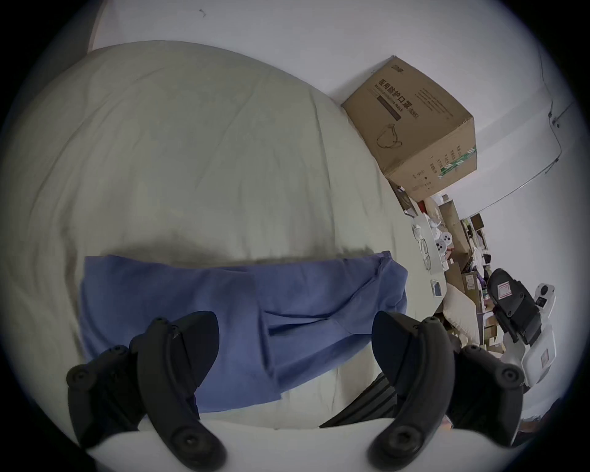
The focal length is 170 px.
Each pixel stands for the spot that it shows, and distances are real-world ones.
How much distance lies between the spot at [188, 147] and the spot at [293, 313], point to point? Roughly is fine.

They're about 0.25 meters apart.

Say how far the spot at [416, 234] is from the bed at pixel [190, 159]. Roughly is fine. Don't guess: give 'n/a' if it isn't shown.

Approximately 0.77 meters.

